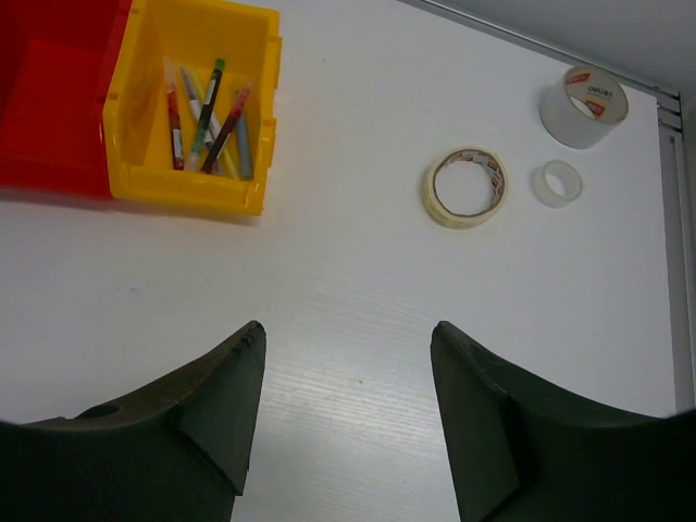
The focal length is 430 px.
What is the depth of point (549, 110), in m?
0.496
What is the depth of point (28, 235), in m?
0.343
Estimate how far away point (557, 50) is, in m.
0.580
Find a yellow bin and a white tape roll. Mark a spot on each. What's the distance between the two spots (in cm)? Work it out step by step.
Yellow bin: at (191, 32), depth ≈ 38.9 cm
White tape roll: at (561, 171), depth ≈ 47.7 cm
Offset across the image ≈ 39.7 cm
Depth offset = 47.7 − 38.9 = 8.8 cm
Total distance = √(offset across the image² + depth offset²) = √(39.7² + 8.8²) = 40.7 cm
